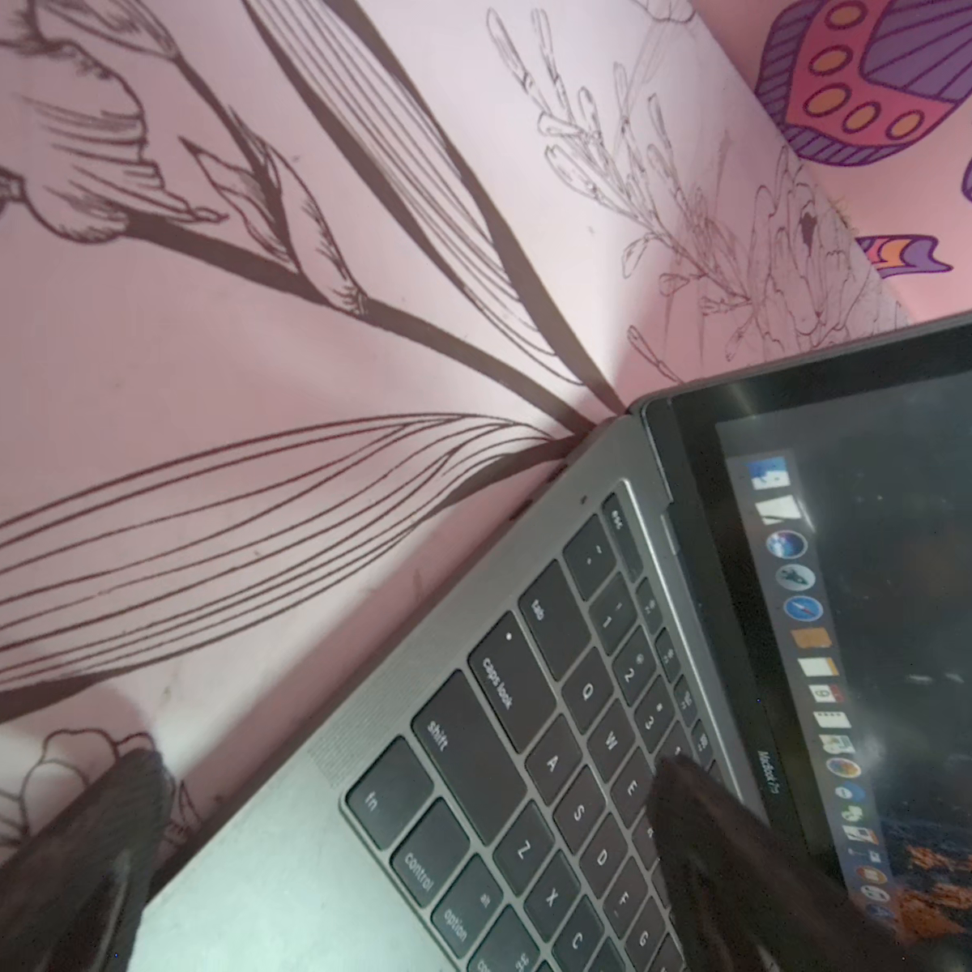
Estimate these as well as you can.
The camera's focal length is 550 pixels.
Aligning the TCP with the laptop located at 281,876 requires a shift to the left.
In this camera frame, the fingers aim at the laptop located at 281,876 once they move down.
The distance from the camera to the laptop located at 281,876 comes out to 0.102 metres.
